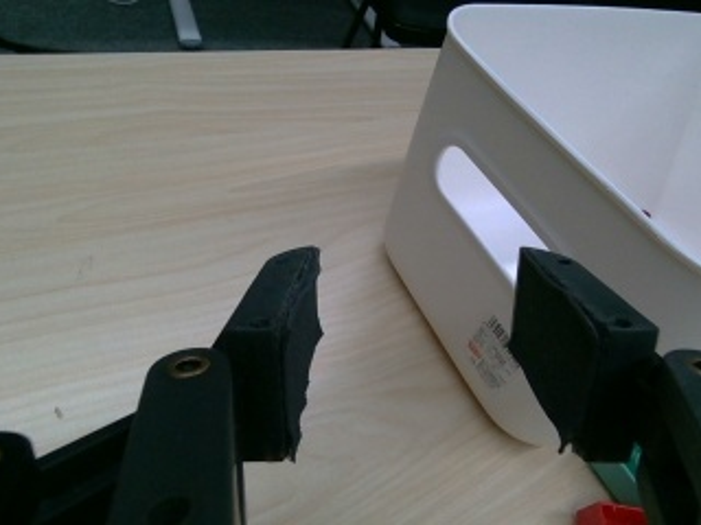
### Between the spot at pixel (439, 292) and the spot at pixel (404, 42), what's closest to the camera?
the spot at pixel (439, 292)

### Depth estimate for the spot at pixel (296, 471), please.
21.6 cm

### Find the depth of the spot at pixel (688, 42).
31.1 cm

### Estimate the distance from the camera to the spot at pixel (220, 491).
5.0 cm

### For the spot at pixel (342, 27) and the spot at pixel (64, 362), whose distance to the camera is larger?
the spot at pixel (342, 27)

